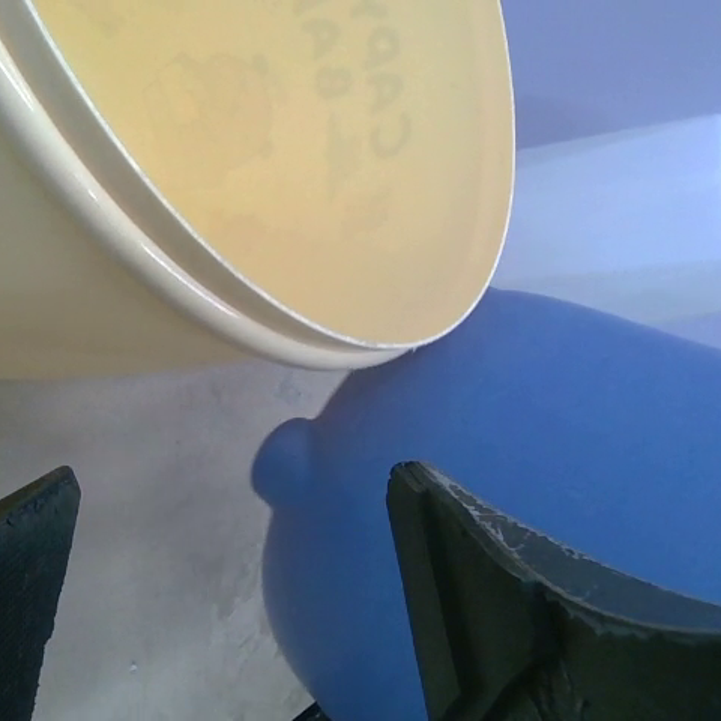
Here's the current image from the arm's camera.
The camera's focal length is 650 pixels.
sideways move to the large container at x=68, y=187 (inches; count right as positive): -1.2
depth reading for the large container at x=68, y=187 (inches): 4.7
